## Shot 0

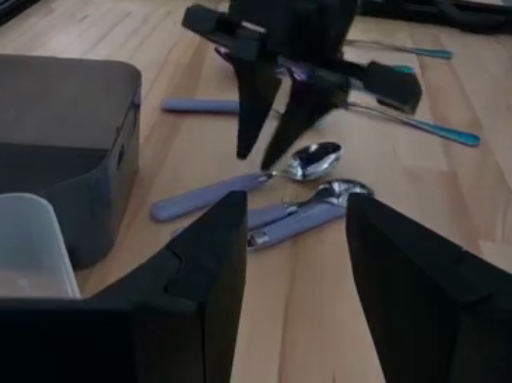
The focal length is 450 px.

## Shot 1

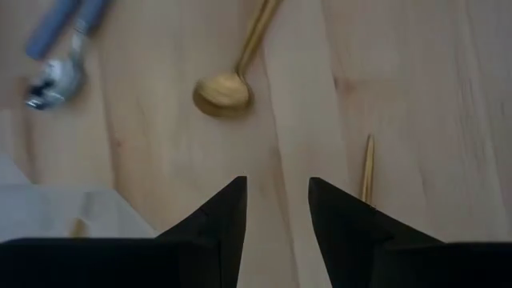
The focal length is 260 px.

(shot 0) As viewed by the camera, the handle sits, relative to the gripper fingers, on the left.
